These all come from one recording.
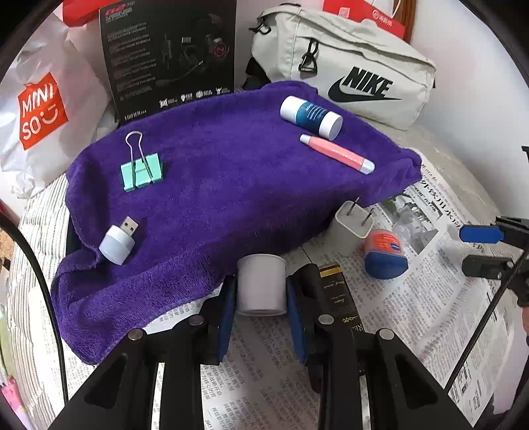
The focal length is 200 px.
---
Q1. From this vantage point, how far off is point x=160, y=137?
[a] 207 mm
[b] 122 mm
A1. a

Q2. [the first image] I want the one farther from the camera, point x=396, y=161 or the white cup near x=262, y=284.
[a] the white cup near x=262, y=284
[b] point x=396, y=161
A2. b

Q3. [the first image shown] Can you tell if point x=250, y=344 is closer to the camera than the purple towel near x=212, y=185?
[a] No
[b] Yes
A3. b

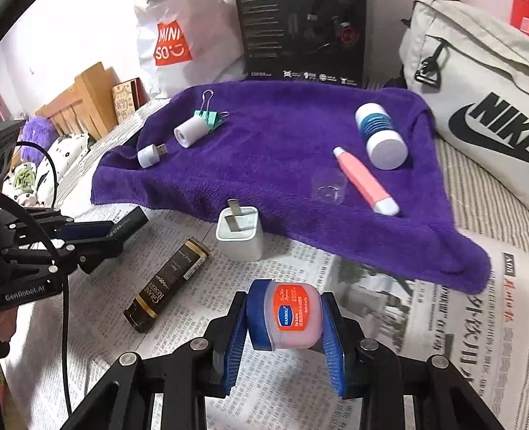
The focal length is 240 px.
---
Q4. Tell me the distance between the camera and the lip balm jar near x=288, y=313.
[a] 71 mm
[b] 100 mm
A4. b

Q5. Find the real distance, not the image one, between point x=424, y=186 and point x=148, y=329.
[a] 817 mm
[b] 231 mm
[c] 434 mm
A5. b

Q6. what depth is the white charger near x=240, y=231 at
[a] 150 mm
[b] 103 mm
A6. a

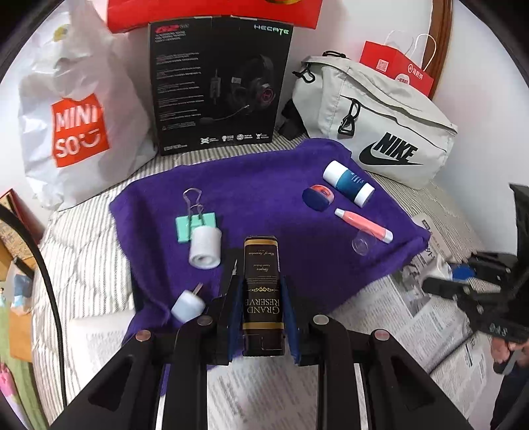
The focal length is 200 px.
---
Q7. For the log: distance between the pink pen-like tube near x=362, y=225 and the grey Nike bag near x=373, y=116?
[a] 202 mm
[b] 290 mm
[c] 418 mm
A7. a

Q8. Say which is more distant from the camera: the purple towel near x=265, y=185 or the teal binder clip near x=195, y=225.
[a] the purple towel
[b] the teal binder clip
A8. a

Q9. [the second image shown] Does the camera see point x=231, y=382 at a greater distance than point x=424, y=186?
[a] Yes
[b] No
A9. b

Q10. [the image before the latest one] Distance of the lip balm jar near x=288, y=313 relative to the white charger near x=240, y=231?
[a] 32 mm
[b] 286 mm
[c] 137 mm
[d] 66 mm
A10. d

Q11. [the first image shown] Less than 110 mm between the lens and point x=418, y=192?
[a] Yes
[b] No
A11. b

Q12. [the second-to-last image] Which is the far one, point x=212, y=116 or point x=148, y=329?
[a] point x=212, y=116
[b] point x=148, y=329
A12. a

